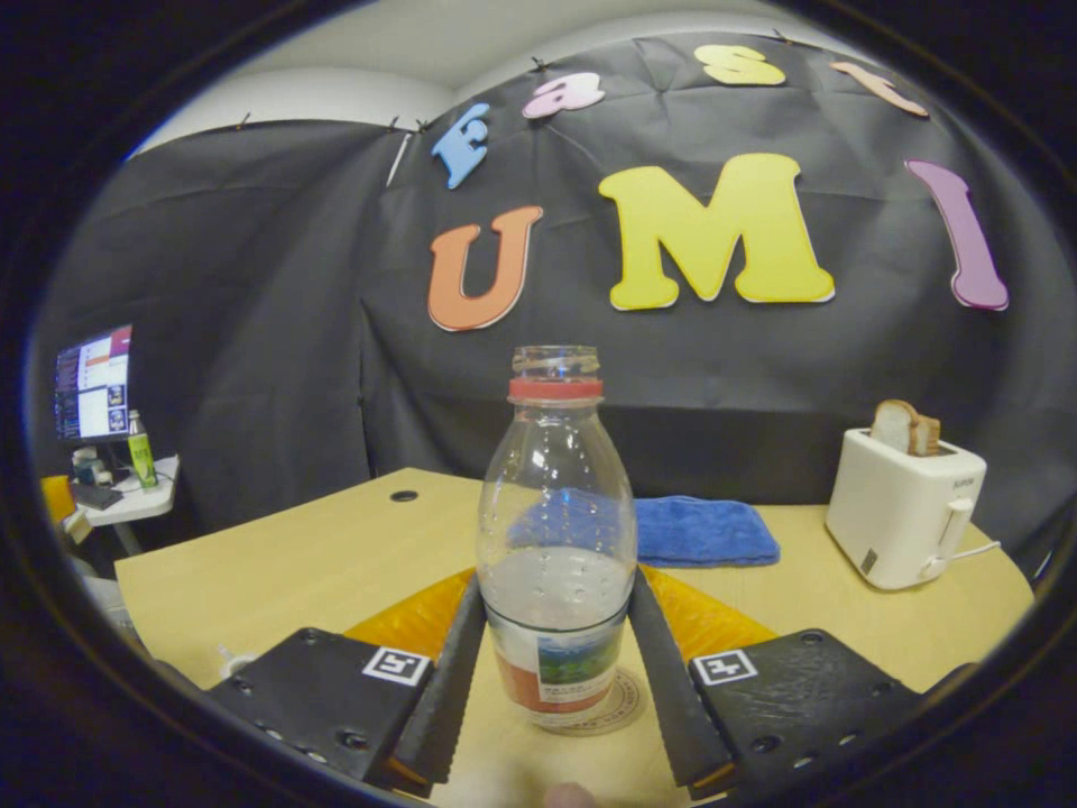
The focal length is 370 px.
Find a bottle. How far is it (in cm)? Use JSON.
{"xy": [557, 542], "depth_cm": 10.8}
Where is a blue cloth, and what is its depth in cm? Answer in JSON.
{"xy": [697, 531], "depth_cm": 42.0}
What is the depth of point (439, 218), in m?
0.740
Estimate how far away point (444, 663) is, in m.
0.077
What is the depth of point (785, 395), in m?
0.474
